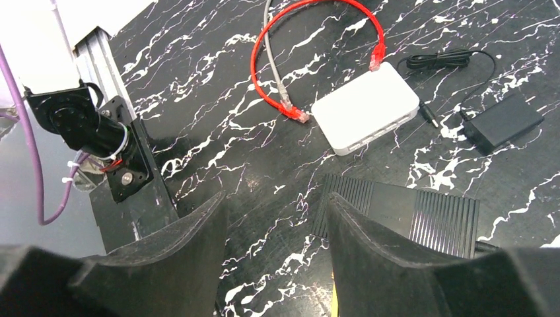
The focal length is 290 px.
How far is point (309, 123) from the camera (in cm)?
36.0
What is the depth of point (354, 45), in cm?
37.6
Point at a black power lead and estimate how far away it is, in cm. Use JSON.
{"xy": [454, 59], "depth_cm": 30.9}
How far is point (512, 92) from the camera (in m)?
0.29
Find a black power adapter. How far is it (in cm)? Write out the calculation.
Location: (508, 119)
Endpoints: (492, 106), (511, 139)
Apparent size = √((511 − 492)² + (139 − 106)²) = 38 px
True size ≈ 3.5 cm
Distance from the camera = focal length × true size ÷ apparent size = 290 × 3.5 ÷ 38 = 26.7 cm
